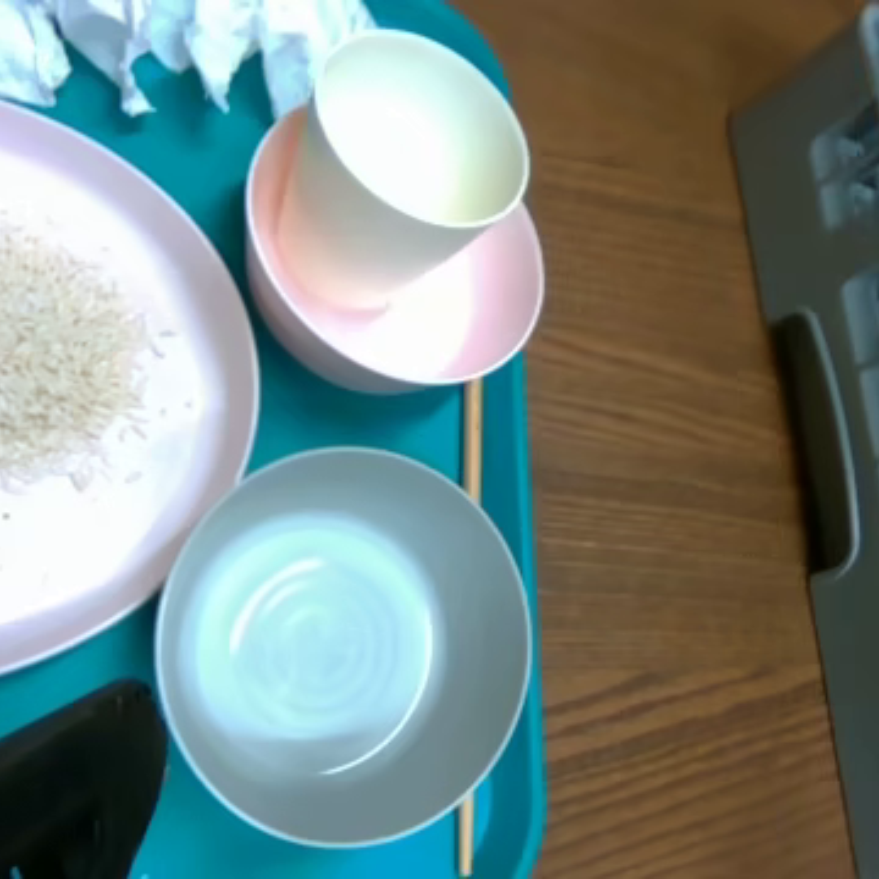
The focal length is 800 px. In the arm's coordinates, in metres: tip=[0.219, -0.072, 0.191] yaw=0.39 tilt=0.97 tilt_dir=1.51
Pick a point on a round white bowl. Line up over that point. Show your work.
Round white bowl: pixel (343, 640)
Going straight down, the gripper lands at: (214, 741)
Gap right in the image: about 0.041 m
Gap up in the image: about 0.035 m
Image right, in the arm's axes = (cos(yaw), sin(yaw)) = (cos(0.39), sin(0.39)) = (0.925, 0.380)
Image up, in the arm's axes = (-sin(yaw), cos(yaw)) = (-0.380, 0.925)
Move = gap right * image right + gap up * image up = 0.041 * (0.925, 0.380) + 0.035 * (-0.380, 0.925) = (0.025, 0.048) m
New position = tip + move = (0.219, -0.072) + (0.025, 0.048) = (0.244, -0.024) m
Length of the move = sqrt(0.025^2 + 0.048^2) = 0.054 m
Lined up before the move (within 0.02 m)? 0.054 >= 0.02, so no
